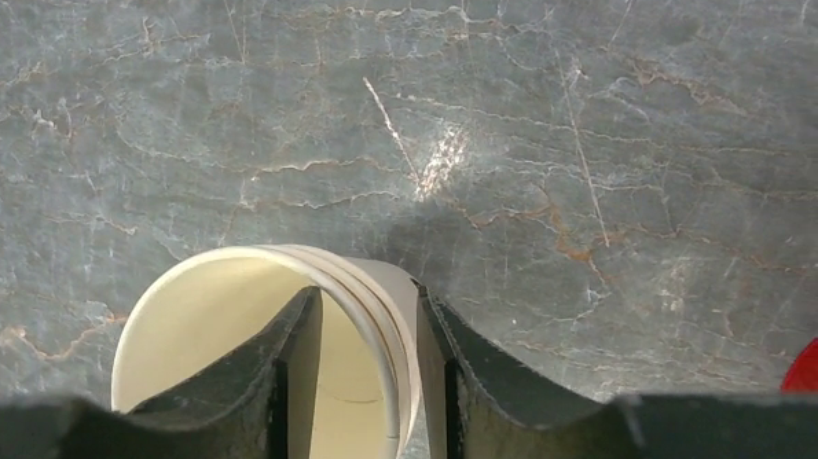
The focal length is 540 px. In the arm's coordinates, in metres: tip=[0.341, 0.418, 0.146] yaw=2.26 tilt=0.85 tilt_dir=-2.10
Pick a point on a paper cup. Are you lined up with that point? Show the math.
Paper cup: pixel (215, 300)
Where the gripper would land if lowered vertically: (372, 298)
Gap right in the picture ≈ -0.058 m
Gap up in the picture ≈ -0.006 m
Picture right, in the arm's axes = (cos(yaw), sin(yaw)) = (cos(2.26), sin(2.26)) = (-0.636, 0.772)
Picture up, in the arm's axes = (-sin(yaw), cos(yaw)) = (-0.772, -0.636)
Move = gap right × picture right + gap up × picture up = -0.058 × (-0.636, 0.772) + (-0.006) × (-0.772, -0.636) = (0.042, -0.041) m
Goal = tip + move = (0.341, 0.418) + (0.042, -0.041) = (0.383, 0.377) m
Length of the move = √(0.042² + (-0.041)²) = 0.059 m
Lined up (within 0.02 m)? 0.059 ≥ 0.02, so no
